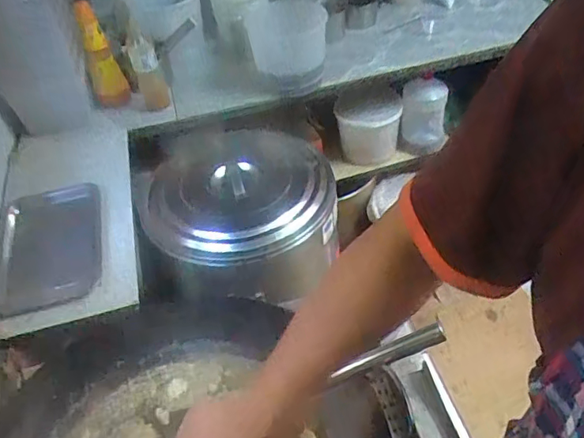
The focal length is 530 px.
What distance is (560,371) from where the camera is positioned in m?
0.324

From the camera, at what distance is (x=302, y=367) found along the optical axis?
0.490 meters

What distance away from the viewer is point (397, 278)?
1.543ft

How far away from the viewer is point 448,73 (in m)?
1.590

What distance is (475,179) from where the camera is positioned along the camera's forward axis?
364 mm

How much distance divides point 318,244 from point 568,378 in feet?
2.802

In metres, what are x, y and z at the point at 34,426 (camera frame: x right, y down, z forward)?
(-0.347, 0.280, 0.727)

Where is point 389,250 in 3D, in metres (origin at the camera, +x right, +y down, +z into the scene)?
(0.085, 0.027, 0.457)

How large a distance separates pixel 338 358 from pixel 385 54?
4.073 ft

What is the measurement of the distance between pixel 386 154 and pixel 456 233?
53.79 inches

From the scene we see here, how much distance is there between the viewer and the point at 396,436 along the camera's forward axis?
1.967ft

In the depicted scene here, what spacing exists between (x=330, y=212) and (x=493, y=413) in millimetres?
538

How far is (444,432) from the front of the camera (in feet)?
2.517

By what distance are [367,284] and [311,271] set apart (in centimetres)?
71.8

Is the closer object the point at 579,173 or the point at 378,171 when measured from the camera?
the point at 579,173

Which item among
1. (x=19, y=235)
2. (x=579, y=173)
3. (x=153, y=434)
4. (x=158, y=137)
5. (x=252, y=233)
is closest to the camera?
(x=579, y=173)

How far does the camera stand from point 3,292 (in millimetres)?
1207

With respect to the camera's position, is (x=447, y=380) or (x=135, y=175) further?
(x=135, y=175)

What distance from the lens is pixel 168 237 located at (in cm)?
108.9

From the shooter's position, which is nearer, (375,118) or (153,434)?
(153,434)

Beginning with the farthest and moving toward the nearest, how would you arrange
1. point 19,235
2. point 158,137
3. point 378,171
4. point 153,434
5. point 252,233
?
point 378,171, point 158,137, point 19,235, point 252,233, point 153,434

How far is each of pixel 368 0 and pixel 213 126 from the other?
2.267 feet

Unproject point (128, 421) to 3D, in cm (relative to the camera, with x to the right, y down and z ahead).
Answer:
(-22.6, 28.1, 74.2)
